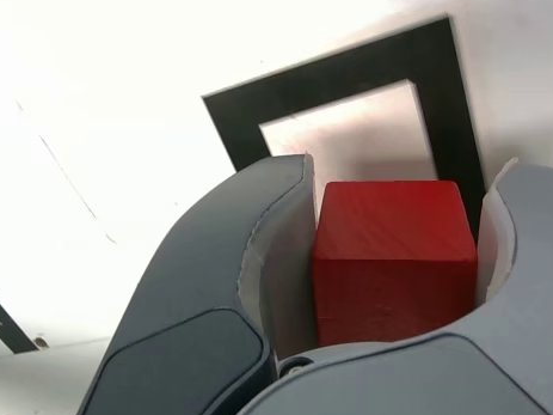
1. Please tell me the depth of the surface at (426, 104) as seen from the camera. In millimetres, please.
Its depth is about 170 millimetres.
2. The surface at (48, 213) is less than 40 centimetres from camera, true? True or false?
true
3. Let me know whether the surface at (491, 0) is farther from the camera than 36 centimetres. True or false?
false
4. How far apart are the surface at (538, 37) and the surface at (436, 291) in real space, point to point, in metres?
Just about 0.101 metres.
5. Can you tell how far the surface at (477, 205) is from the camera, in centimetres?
18.5 centimetres.
